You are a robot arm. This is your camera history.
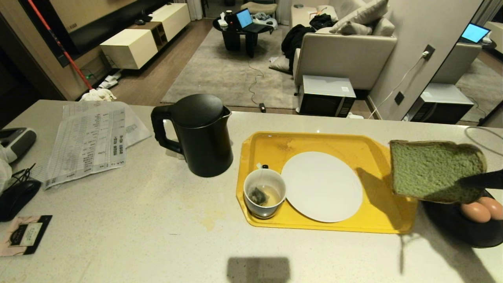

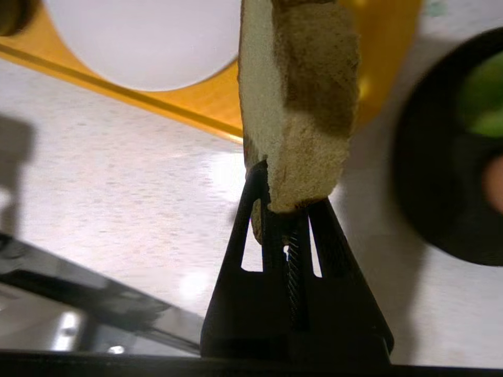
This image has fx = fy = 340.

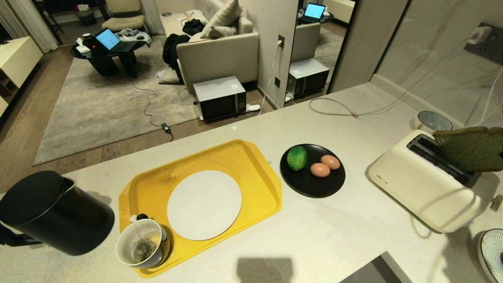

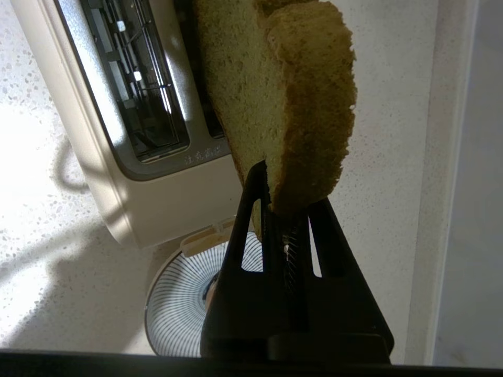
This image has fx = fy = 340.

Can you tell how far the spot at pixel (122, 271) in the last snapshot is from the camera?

~34.2 cm

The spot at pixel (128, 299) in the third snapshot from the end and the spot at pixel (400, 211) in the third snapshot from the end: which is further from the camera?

The spot at pixel (128, 299) in the third snapshot from the end

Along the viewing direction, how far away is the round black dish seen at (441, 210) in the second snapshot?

~30.3 cm

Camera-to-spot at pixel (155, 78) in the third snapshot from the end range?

~29.8 cm

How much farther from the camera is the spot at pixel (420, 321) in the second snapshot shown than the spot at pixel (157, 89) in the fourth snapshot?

17.0 cm

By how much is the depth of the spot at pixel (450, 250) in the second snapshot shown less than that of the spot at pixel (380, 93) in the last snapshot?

15.6 cm

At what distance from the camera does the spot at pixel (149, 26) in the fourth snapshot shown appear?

~15.4 cm

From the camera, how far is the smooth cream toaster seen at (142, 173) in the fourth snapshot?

~16.8 cm

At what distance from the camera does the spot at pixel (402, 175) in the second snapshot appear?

~29.9 cm

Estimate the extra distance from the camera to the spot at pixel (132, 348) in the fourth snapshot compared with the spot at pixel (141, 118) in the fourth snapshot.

~20.8 cm

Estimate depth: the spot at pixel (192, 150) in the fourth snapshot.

~17.6 cm

